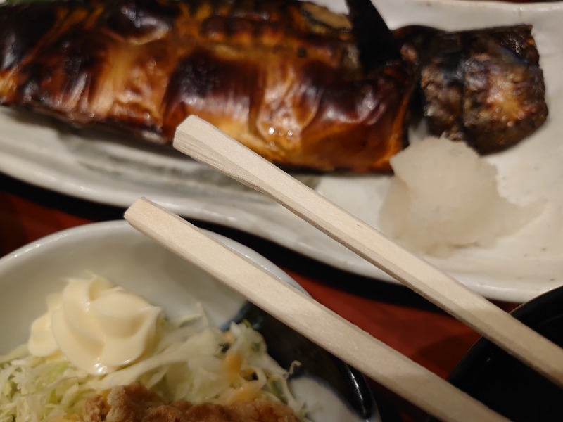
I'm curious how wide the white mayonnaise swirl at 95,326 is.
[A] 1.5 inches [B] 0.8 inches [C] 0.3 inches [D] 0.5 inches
A
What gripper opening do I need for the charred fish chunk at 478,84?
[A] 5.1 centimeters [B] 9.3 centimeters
A
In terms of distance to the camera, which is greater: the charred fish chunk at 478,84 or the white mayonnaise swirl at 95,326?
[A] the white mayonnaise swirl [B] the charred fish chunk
B
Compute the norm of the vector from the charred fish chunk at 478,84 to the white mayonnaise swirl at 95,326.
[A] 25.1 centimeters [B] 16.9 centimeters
B
